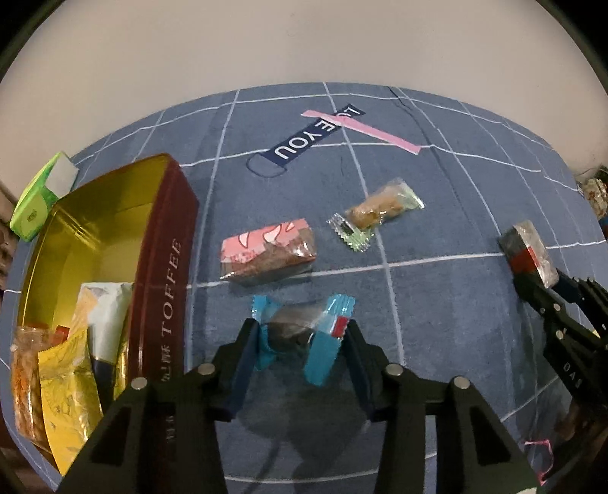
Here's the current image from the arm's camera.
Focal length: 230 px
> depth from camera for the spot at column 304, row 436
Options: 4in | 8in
4in
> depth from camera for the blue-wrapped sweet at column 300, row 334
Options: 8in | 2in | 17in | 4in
4in
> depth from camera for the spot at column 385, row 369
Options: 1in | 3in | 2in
3in
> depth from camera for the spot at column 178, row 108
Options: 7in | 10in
10in
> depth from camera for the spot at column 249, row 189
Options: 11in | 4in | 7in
7in
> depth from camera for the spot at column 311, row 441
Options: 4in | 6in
4in
